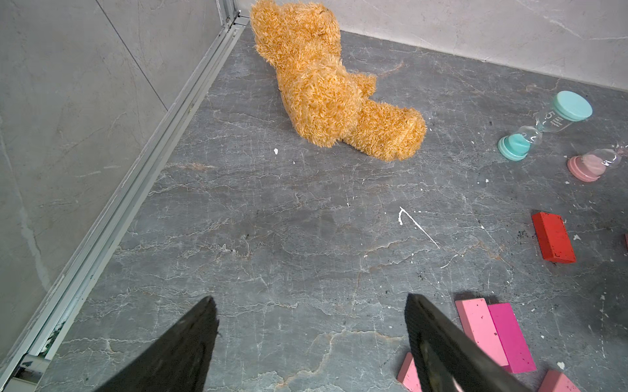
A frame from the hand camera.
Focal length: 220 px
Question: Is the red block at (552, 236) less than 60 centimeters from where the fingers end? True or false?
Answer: true

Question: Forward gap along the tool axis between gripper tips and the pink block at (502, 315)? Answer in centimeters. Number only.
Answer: 9.6

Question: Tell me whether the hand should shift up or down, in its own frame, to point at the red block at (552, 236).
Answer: down

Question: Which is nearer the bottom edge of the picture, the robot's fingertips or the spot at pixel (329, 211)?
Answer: the robot's fingertips

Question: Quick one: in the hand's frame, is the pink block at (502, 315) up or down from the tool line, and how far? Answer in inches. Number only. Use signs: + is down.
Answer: +5.6

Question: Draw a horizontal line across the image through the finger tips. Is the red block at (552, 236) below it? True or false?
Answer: false

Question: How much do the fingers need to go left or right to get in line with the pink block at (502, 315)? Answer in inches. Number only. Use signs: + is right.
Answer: +8.4

